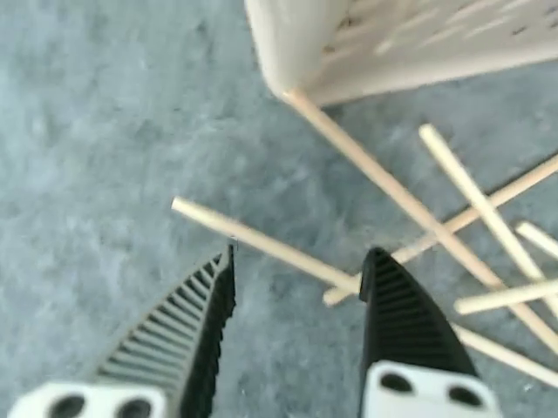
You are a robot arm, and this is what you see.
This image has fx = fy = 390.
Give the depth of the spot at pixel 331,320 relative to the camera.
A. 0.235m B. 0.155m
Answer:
B
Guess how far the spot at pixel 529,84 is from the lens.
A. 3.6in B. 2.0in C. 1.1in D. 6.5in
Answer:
D
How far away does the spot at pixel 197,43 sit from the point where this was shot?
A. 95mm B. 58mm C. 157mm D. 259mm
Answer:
C
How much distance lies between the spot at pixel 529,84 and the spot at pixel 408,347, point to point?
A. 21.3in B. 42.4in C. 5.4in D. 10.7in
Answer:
C
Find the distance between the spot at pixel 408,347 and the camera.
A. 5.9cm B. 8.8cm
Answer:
B
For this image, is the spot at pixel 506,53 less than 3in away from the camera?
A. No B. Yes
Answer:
A
